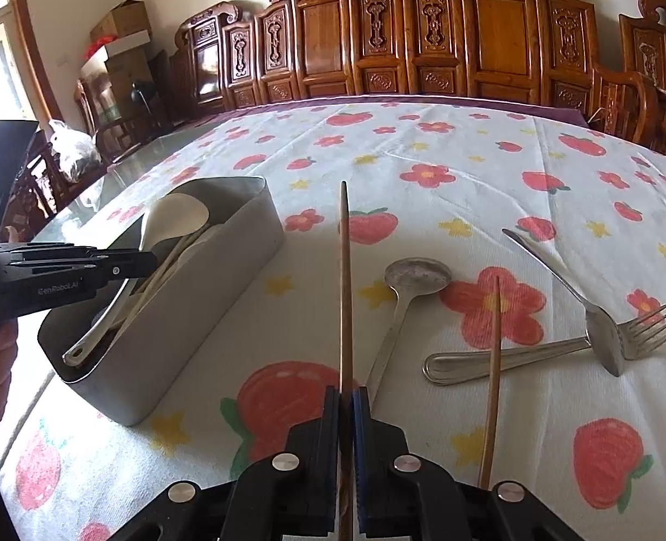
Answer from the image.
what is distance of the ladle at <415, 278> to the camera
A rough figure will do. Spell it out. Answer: Two hundred sixteen millimetres
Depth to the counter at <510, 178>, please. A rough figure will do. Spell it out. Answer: Three hundred two millimetres
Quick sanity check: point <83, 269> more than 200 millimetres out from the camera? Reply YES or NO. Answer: NO
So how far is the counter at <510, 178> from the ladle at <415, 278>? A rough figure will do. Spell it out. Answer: One hundred eighty-six millimetres
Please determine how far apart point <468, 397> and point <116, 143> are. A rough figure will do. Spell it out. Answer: One thousand nine hundred seventy-five millimetres
